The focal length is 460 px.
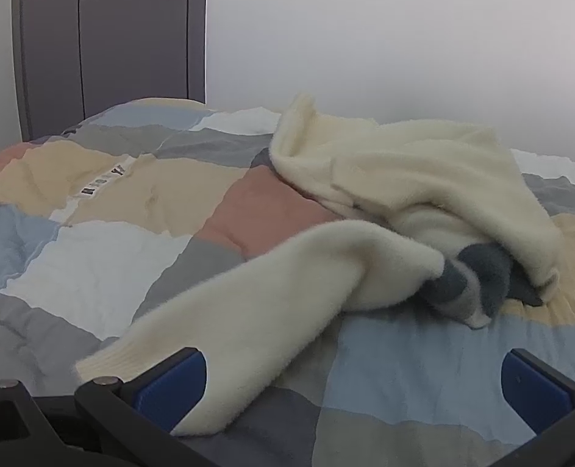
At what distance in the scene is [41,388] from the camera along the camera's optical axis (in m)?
0.319

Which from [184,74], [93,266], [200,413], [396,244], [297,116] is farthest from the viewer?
[184,74]

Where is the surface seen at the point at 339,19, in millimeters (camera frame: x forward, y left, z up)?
(1214, -134, 616)

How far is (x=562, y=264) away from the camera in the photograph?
0.469 meters

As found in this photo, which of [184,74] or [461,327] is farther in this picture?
[184,74]

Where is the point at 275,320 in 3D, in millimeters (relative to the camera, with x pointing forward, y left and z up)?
(318, 9, -61)

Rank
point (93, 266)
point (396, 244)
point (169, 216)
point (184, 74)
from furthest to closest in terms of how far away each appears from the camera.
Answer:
point (184, 74)
point (169, 216)
point (93, 266)
point (396, 244)

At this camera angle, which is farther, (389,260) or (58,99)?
(58,99)

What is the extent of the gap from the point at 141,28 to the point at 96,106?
34.3 centimetres

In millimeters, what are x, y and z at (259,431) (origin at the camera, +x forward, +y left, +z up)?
(279, 21, -128)

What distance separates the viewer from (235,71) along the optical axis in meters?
1.362

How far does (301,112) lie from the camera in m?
0.681

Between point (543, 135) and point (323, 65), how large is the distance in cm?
68.9

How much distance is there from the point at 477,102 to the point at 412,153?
2.848 feet

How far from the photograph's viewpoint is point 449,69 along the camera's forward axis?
119.7cm

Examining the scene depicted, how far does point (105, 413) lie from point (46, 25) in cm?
181.3

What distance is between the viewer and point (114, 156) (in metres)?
0.717

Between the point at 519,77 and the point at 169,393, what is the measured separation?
133.4cm

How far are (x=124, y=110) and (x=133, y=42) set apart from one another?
1.896ft

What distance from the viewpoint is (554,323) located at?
0.382 metres

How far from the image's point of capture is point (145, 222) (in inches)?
20.94

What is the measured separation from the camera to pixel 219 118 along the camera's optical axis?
90.6cm

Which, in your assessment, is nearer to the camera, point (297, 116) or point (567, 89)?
point (297, 116)
